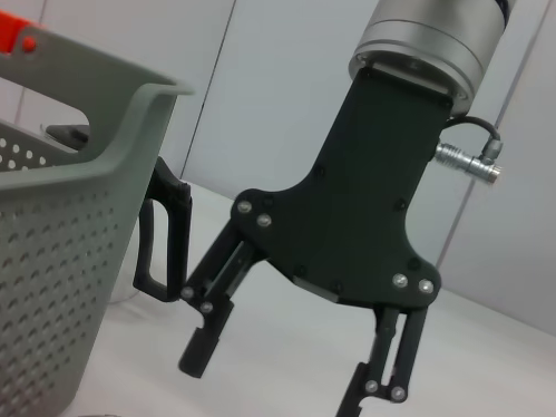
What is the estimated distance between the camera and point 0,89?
0.603 m

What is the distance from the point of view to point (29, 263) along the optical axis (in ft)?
0.895

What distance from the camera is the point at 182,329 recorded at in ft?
1.739

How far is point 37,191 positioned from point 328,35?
2.388 ft

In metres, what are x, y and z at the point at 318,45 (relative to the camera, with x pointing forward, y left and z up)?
(0.929, -0.055, 0.224)

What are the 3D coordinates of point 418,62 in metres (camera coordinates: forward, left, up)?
(0.271, -0.056, 0.058)

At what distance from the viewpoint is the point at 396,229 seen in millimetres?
283

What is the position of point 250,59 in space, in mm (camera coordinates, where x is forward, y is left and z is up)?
(964, 40, 213)

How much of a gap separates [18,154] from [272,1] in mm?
603

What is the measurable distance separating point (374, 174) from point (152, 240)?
0.296 meters

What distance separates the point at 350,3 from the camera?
2.977 feet

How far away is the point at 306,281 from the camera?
11.24 inches

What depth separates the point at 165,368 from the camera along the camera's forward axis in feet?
1.531

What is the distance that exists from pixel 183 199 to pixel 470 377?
0.330m

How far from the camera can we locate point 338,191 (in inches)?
11.16

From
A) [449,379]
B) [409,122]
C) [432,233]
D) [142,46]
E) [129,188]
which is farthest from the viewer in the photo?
[432,233]

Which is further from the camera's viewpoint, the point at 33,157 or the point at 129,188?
the point at 33,157

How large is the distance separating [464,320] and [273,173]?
1.097ft

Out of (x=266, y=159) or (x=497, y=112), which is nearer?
(x=497, y=112)

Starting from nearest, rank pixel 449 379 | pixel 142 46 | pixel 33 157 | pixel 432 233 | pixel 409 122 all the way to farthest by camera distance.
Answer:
pixel 409 122
pixel 33 157
pixel 449 379
pixel 142 46
pixel 432 233

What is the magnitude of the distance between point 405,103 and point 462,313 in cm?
59.4

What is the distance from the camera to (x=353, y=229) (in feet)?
0.929

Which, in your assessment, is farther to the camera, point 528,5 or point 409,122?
point 528,5
